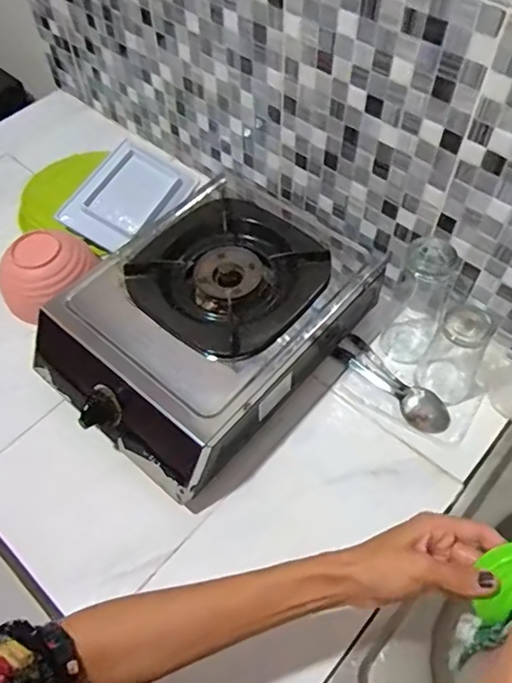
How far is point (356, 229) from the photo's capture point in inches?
30.31

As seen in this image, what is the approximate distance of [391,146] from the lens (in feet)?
2.105

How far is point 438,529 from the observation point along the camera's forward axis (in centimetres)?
41.3

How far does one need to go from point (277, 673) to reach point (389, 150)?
0.581 meters

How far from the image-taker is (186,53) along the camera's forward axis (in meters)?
0.787

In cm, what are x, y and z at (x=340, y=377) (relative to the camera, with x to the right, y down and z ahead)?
(11.1, 4.7, 72.1)

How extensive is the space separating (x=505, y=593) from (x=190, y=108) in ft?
2.543

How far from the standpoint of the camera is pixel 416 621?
56.7 cm

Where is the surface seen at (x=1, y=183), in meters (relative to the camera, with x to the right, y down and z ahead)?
(-0.476, -0.294, 1.020)

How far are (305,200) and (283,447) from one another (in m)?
0.370

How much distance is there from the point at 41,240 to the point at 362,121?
454 millimetres

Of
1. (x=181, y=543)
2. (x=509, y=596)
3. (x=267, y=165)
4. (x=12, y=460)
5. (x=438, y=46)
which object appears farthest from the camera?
(x=267, y=165)

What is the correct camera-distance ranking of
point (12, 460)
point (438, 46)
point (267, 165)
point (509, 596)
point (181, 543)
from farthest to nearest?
point (267, 165)
point (12, 460)
point (181, 543)
point (438, 46)
point (509, 596)

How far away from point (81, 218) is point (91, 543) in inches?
18.64

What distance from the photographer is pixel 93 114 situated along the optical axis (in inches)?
42.17

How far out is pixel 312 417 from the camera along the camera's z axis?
2.257 feet

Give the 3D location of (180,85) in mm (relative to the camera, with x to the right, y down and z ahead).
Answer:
(-116, -394, 842)

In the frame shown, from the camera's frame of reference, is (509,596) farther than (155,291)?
No

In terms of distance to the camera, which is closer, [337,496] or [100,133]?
[337,496]

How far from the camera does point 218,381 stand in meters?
0.638

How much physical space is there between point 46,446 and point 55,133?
0.658 meters

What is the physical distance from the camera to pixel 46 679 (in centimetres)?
35.8

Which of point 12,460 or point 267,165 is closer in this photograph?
point 12,460
